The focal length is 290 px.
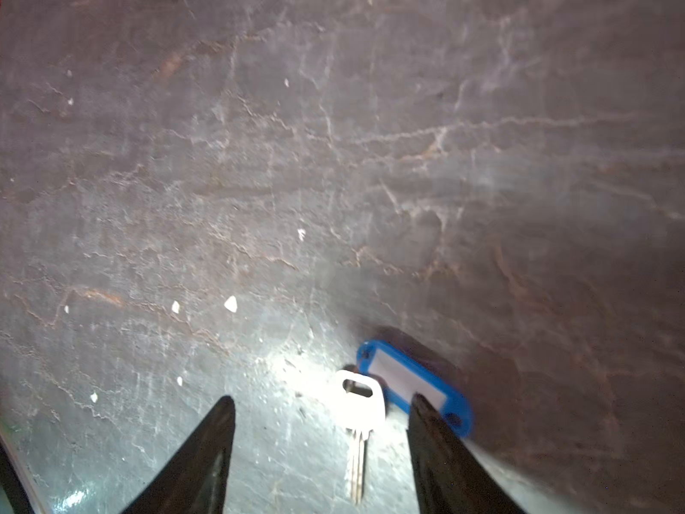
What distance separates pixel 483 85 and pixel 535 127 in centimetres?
2.5

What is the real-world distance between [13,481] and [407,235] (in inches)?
16.32

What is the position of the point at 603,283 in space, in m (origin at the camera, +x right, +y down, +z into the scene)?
(0.087, 0.008, 0.105)

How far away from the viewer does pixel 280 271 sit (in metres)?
0.153

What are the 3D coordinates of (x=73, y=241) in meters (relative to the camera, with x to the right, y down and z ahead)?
(-0.241, -0.013, 0.238)

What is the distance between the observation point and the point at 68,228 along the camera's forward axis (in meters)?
0.242

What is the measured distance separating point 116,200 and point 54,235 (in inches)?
4.02

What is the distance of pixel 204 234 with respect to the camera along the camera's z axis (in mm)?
176

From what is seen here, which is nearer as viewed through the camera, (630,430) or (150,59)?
(630,430)

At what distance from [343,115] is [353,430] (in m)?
0.140

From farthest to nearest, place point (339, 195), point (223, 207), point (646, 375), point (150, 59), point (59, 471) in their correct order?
point (59, 471) → point (150, 59) → point (223, 207) → point (339, 195) → point (646, 375)

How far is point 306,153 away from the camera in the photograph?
150 mm

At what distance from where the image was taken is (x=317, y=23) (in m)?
0.151

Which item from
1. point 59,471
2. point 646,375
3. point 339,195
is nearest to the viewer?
point 646,375

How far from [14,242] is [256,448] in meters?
0.354

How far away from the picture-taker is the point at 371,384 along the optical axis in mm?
129

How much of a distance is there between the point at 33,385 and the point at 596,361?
0.415m

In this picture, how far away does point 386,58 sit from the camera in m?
0.136

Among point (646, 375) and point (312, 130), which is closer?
point (646, 375)

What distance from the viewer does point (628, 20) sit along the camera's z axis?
0.105 m

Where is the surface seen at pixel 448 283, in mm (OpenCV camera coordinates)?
(43, 10, 123)

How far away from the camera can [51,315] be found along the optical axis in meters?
0.246
